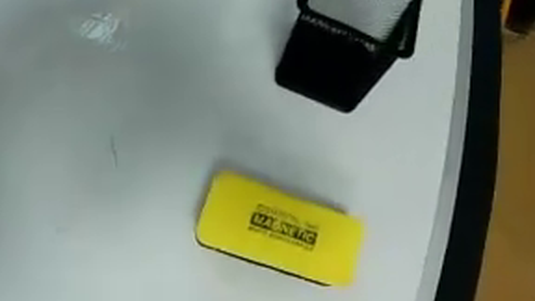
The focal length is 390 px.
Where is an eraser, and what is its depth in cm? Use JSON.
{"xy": [275, 227], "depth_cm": 25.6}
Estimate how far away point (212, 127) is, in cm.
29.0
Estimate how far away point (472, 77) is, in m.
0.364
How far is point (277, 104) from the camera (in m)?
0.305
